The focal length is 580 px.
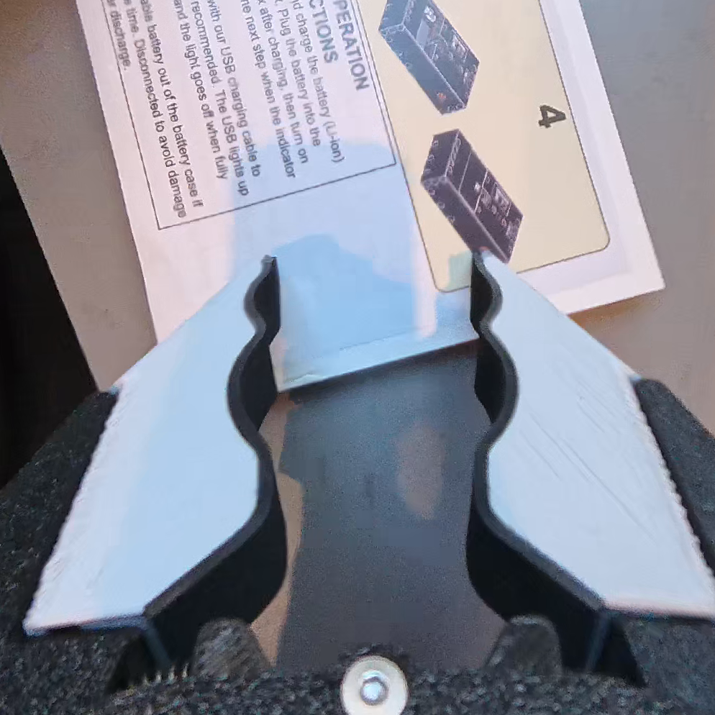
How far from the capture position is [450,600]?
0.16m

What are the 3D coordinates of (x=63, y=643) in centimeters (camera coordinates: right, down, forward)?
(-3.0, 2.9, 6.2)

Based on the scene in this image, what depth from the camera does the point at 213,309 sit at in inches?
4.47

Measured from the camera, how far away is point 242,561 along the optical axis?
7.1 centimetres

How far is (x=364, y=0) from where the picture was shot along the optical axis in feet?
0.51

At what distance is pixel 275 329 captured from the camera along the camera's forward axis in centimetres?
13.4

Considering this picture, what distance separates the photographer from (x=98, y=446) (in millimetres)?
84

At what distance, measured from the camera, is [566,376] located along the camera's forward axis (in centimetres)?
9.5

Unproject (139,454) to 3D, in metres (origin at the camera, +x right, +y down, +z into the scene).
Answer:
(-0.030, 0.013, 0.083)

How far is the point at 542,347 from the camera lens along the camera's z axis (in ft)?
0.34

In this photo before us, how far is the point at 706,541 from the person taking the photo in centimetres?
7.0
